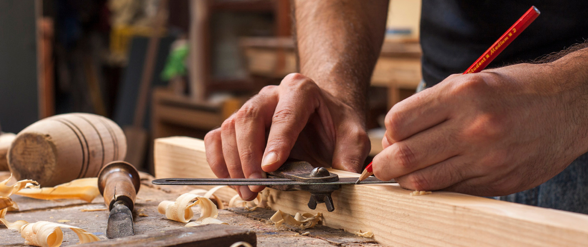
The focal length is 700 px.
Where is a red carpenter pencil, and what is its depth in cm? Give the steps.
Pixel: (485, 57)
Edge pixels: (355, 182), (537, 9)
Size in pixels = √((537 − 355)² + (182 − 9)²) = 251 px
True size ≈ 25.0 cm
Distance = focal length × true size ÷ size in pixels = 700 × 25.0 ÷ 251 = 69.7 cm
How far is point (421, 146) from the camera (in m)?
0.68
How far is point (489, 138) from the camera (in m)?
0.66
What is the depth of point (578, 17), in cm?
90.6
